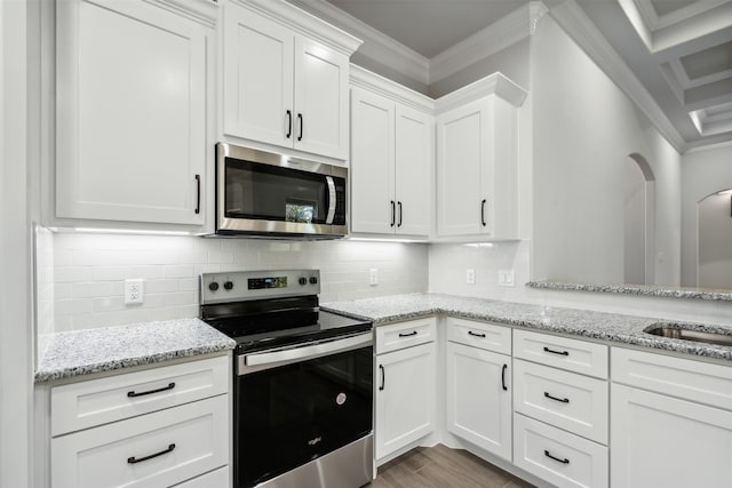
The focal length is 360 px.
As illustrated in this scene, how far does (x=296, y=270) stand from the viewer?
227 centimetres

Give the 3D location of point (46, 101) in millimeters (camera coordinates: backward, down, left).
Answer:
(-1282, -515, 1151)

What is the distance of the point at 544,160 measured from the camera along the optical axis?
259cm

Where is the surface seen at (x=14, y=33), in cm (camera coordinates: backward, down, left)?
(-103, -61, 102)

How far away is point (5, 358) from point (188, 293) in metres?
0.88

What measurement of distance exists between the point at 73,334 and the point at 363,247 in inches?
67.5

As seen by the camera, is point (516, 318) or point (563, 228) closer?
point (516, 318)

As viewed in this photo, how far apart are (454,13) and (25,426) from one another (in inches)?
123

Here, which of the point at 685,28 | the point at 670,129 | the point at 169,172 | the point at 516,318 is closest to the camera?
the point at 169,172

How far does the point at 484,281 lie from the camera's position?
2715 mm

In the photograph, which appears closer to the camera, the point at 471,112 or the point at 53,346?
the point at 53,346

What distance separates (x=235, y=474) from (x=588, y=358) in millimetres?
1661

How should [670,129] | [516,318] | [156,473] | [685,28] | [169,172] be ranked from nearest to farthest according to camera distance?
[156,473], [169,172], [516,318], [685,28], [670,129]

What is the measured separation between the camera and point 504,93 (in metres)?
2.40

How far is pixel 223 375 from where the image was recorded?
1.44 m

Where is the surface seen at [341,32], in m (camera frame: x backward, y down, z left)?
(-2.02, -1.20, 0.14)

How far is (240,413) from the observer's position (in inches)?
57.5

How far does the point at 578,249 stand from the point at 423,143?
1.57m

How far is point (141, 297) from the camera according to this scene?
5.74 ft

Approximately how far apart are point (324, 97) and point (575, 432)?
2.18 metres

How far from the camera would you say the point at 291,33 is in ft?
6.16

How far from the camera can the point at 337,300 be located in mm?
2518
